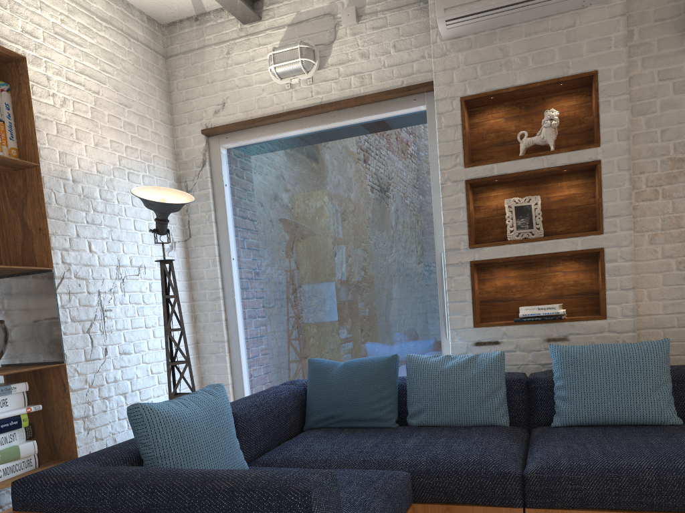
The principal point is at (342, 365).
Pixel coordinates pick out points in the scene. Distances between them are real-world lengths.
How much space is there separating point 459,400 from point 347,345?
43.7 inches

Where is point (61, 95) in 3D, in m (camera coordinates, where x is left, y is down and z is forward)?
(1.47, -1.41, 3.06)

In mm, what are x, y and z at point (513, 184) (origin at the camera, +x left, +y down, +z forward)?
(-961, -1015, 3278)

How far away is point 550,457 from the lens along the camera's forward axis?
231 centimetres

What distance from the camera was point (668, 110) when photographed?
9.80ft

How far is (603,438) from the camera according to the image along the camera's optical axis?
8.10 ft

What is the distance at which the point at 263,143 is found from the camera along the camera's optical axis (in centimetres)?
386

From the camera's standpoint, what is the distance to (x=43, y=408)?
255cm

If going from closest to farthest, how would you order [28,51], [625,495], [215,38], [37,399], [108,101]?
1. [625,495]
2. [37,399]
3. [28,51]
4. [108,101]
5. [215,38]

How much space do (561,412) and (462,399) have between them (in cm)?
47

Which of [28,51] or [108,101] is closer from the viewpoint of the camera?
[28,51]

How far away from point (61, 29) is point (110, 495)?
8.89 feet

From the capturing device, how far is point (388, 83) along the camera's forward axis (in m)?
3.44

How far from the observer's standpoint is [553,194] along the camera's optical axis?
3.21 metres

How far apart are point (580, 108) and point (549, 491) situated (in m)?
2.13

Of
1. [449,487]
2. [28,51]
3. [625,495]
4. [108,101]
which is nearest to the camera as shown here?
[625,495]

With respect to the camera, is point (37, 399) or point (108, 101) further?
point (108, 101)

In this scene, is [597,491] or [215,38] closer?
[597,491]

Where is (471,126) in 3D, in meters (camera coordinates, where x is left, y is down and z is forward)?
(-0.74, -1.36, 3.32)

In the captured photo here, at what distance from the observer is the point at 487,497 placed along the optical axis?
2.29 m

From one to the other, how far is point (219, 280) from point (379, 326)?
116cm

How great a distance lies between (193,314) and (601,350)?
104 inches

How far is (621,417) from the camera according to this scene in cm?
263
